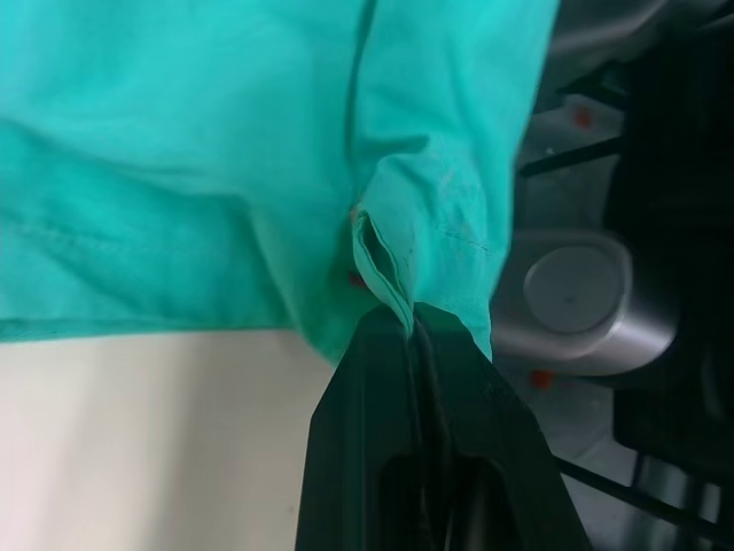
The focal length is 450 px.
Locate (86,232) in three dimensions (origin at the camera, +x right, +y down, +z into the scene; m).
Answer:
(-0.065, -0.011, 0.102)

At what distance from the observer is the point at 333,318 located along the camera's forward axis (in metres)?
0.108

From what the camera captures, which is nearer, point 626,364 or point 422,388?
point 422,388

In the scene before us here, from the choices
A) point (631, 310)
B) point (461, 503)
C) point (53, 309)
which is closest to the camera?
point (461, 503)

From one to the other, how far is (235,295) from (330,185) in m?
0.037

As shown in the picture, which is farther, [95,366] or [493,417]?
[95,366]

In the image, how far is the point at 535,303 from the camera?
0.970 ft

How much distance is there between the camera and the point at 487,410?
63mm

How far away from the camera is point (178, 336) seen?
0.367 feet

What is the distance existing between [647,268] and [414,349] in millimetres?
260

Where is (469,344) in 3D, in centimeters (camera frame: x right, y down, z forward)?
(1.6, 1.1, 7.4)

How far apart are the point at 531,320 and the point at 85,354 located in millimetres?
256

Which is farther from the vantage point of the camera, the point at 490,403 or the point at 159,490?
the point at 159,490

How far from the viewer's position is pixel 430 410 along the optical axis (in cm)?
6.7

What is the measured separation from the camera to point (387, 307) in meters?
0.085

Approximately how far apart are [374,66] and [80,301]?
94mm

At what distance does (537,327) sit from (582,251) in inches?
2.20

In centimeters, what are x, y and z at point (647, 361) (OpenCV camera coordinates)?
(18.3, 5.4, 29.5)

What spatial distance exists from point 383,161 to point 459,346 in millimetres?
54

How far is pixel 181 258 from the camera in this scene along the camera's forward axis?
0.109 meters

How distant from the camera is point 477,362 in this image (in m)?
0.071

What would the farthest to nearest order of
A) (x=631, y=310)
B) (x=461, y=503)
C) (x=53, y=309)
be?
1. (x=631, y=310)
2. (x=53, y=309)
3. (x=461, y=503)

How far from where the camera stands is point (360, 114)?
119 mm
